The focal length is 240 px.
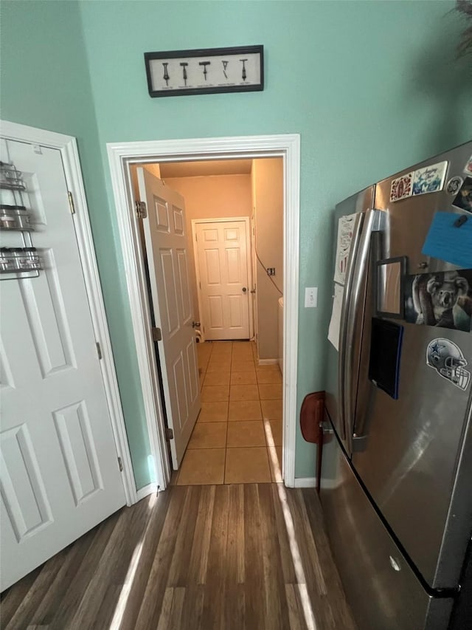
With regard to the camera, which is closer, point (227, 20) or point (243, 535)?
point (227, 20)

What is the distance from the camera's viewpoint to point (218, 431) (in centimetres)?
214

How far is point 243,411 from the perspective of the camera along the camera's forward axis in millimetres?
2414

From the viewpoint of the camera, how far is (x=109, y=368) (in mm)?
1352

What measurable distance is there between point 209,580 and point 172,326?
1.35 m

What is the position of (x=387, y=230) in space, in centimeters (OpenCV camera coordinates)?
(45, -25, 72)

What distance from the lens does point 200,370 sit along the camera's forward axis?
3.36 meters

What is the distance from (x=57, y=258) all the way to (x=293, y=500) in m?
1.90

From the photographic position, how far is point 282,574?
1170 mm

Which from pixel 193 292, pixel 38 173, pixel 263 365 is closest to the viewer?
pixel 38 173

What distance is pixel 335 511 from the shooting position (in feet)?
3.76

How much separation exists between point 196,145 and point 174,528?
6.78 feet

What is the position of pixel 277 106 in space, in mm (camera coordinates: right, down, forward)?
(196, -977, 1142)

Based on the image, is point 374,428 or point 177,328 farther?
point 177,328

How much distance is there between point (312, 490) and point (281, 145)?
2.02m

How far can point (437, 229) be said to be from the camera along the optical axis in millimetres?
560

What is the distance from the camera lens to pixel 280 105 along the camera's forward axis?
1140 millimetres

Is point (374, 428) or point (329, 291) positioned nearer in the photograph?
point (374, 428)

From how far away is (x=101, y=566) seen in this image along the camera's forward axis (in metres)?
1.24

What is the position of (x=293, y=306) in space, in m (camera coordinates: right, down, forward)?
(0.32, -0.05, 1.34)

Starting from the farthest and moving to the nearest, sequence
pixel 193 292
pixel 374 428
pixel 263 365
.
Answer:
pixel 193 292
pixel 263 365
pixel 374 428

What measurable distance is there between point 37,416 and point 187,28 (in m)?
1.89

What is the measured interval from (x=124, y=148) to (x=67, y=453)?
1.57 metres
